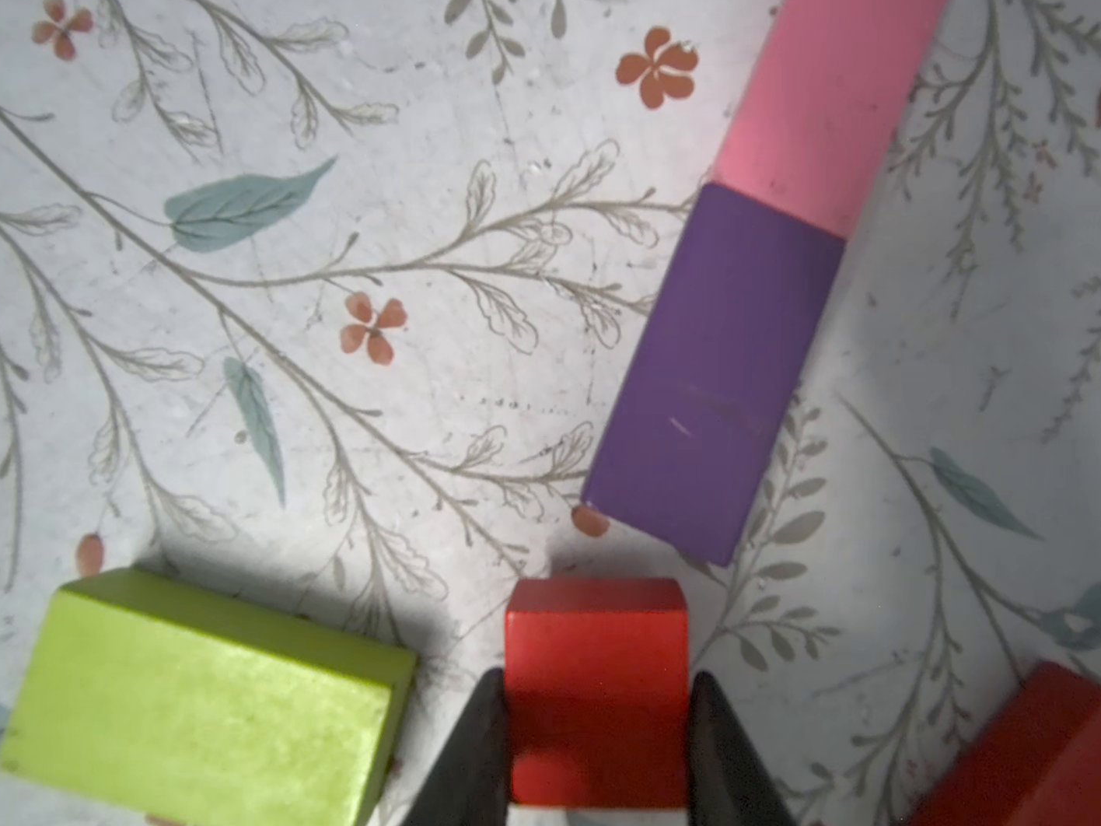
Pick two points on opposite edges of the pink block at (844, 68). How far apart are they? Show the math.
Physical size: about 2.7 cm
Edge pixels: (769, 37), (907, 94)
Size in pixels = sqrt((907 - 769)^2 + (94 - 37)^2) = 149 px
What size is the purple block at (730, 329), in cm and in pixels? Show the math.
Physical size: about 5.8 cm
Edge pixels: (653, 534), (776, 211)
Size in pixels = sqrt((776 - 653)^2 + (534 - 211)^2) = 346 px
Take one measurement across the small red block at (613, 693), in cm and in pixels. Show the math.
Physical size: about 2.9 cm
Edge pixels: (506, 693), (687, 693)
Size in pixels = 687 - 506 = 181 px
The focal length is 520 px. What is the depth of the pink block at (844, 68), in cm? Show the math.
Depth = focal length * physical size / size in pixels = 520 * 2.7 / 149 = 9.4 cm
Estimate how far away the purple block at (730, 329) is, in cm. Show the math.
Depth = focal length * physical size / size in pixels = 520 * 5.8 / 346 = 8.7 cm
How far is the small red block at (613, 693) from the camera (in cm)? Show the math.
Depth = focal length * physical size / size in pixels = 520 * 2.9 / 181 = 8.3 cm
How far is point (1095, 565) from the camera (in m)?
0.109
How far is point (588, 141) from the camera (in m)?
0.109
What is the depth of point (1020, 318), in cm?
11.1
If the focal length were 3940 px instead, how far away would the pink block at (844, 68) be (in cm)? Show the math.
Depth = focal length * physical size / size in pixels = 3940 * 2.7 / 149 = 71.4 cm
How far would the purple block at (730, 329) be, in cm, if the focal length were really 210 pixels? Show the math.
Depth = focal length * physical size / size in pixels = 210 * 5.8 / 346 = 3.5 cm
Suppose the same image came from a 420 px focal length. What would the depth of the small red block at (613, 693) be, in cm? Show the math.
Depth = focal length * physical size / size in pixels = 420 * 2.9 / 181 = 6.7 cm
